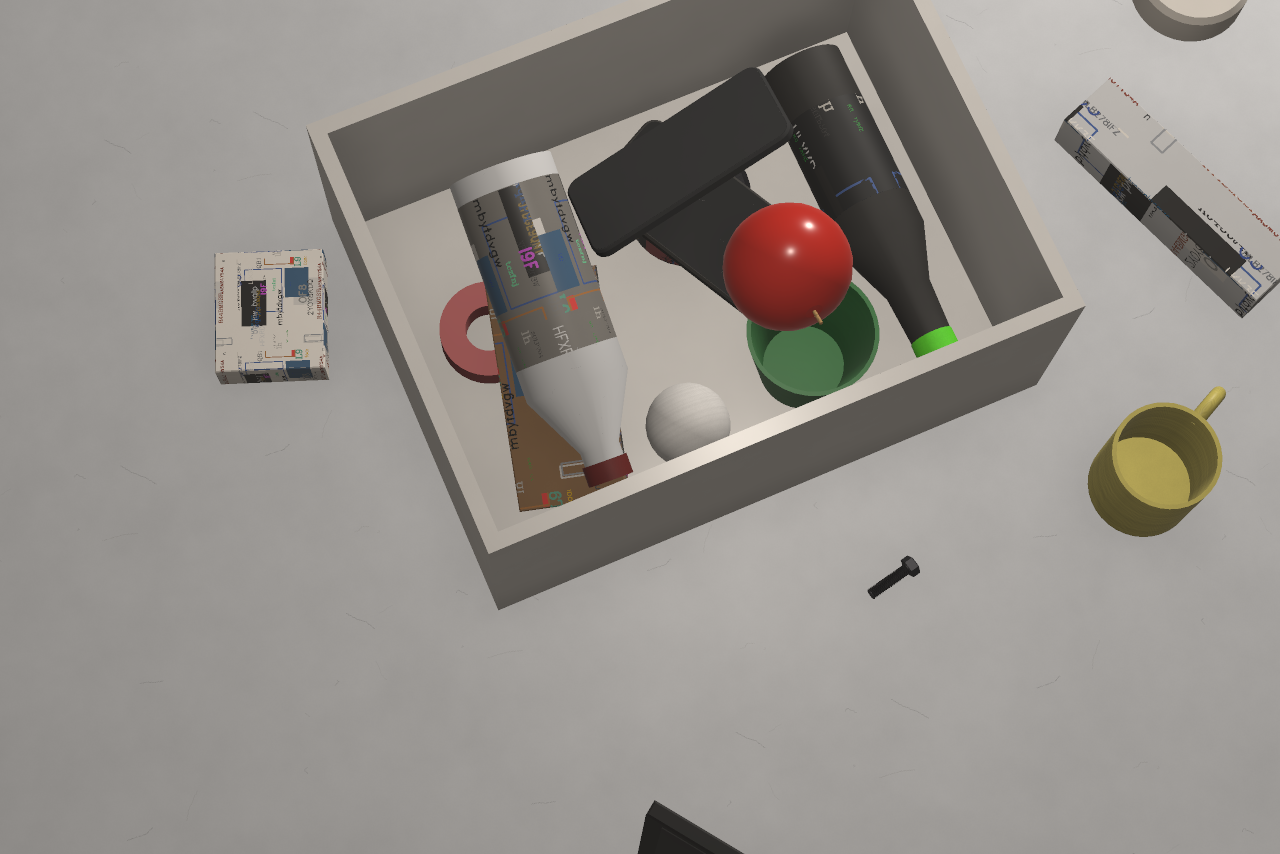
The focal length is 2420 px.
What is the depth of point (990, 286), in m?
1.636
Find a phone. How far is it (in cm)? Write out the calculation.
Location: (679, 161)
Edges: (581, 224), (776, 99)
Span in pixels = √((776 − 581)² + (224 − 99)²) = 232 px
Real span ≈ 15.0 cm
Depth = focal length × real span ÷ span in pixels = 2420 × 15.0 ÷ 232 = 156.5 cm
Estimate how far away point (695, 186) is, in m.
1.540
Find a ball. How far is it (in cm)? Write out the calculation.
Location: (686, 420)
Edges: (647, 432), (722, 401)
Span in pixels = √((722 − 647)² + (432 − 401)²) = 81 px
Real span ≈ 5.4 cm
Depth = focal length × real span ÷ span in pixels = 2420 × 5.4 ÷ 81 = 161.3 cm
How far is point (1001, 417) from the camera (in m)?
1.654
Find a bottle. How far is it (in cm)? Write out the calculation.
Location: (548, 305)
Edges: (498, 164), (610, 479)
Span in pixels = √((610 − 498)² + (479 − 164)²) = 334 px
Real span ≈ 20.9 cm
Depth = focal length × real span ÷ span in pixels = 2420 × 20.9 ÷ 334 = 151.4 cm
